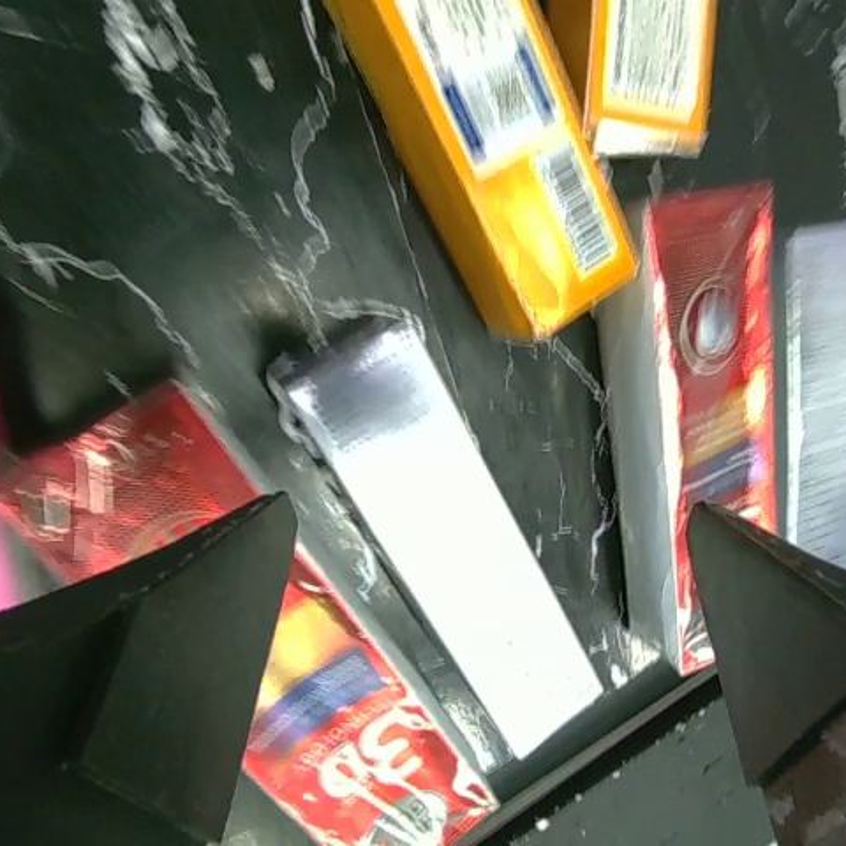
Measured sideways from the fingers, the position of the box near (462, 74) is 11 mm to the left.
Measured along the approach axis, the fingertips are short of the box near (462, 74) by 127 mm.
